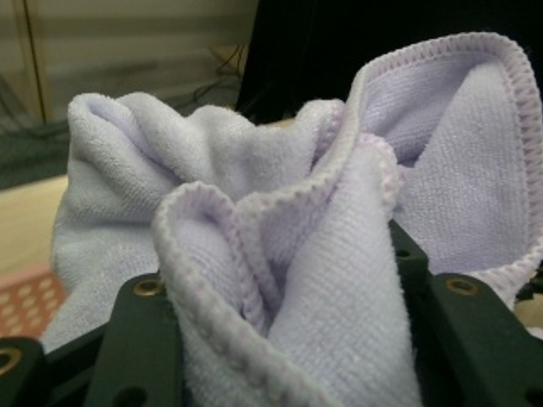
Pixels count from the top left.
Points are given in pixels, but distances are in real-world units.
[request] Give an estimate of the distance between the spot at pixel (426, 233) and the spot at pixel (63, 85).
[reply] From the spot at pixel (426, 233) to the spot at pixel (63, 85) it is 188.7 cm.
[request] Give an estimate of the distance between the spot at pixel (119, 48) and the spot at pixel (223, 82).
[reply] From the spot at pixel (119, 48) to the spot at pixel (223, 82) it is 70.6 cm.
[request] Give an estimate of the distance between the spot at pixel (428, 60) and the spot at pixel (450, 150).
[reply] From the spot at pixel (428, 60) to the spot at pixel (450, 150) it is 2.7 cm.
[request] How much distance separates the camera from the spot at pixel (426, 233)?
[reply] The spot at pixel (426, 233) sits 11.2 cm from the camera.
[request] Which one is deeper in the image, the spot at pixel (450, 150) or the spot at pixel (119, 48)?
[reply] In terms of distance to the camera, between the spot at pixel (119, 48) and the spot at pixel (450, 150) the larger belongs to the spot at pixel (119, 48).
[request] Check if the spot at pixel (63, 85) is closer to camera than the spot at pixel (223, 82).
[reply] Yes
